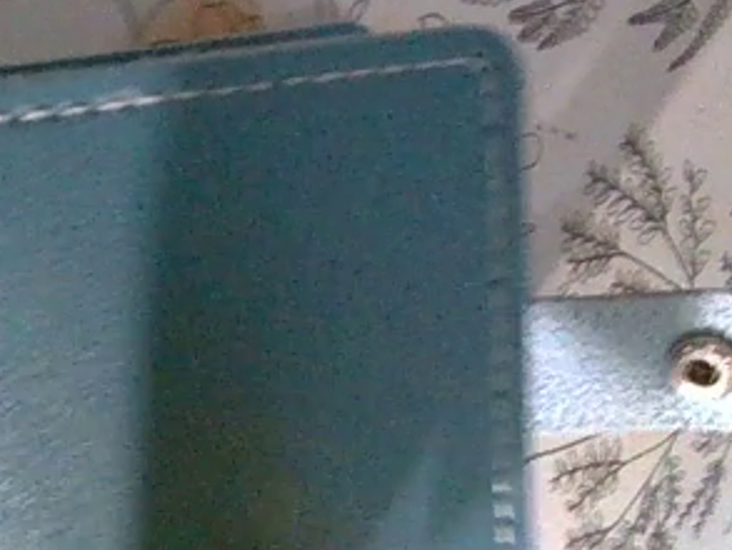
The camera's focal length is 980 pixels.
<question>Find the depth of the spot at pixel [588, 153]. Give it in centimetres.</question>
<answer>Approximately 15.8 cm.</answer>
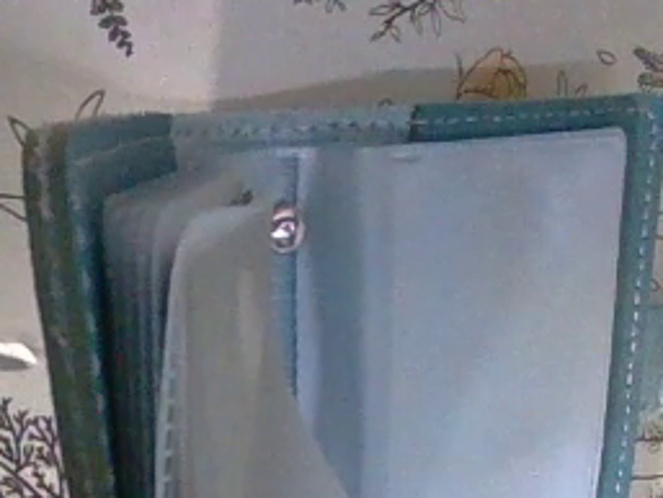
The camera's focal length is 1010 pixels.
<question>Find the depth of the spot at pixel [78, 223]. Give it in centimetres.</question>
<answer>Approximately 9.0 cm.</answer>
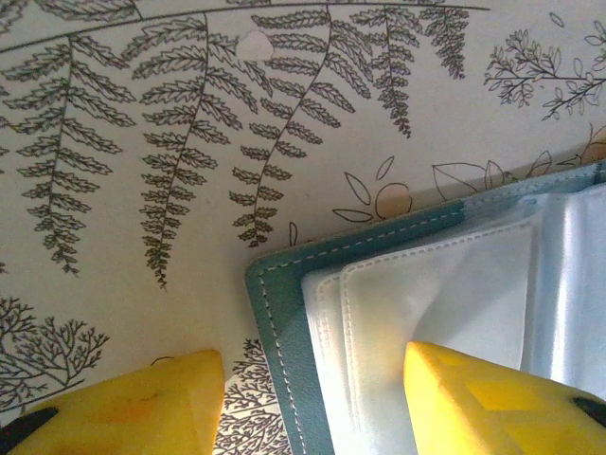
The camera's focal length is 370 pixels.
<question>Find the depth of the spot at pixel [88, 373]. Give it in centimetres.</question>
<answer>Approximately 8.4 cm.</answer>
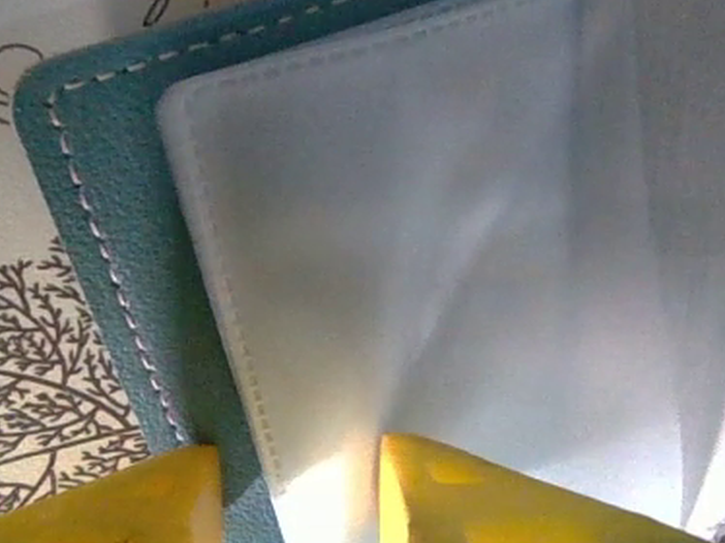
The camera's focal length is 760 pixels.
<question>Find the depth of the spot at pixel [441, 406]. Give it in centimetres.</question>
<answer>Approximately 9.6 cm.</answer>
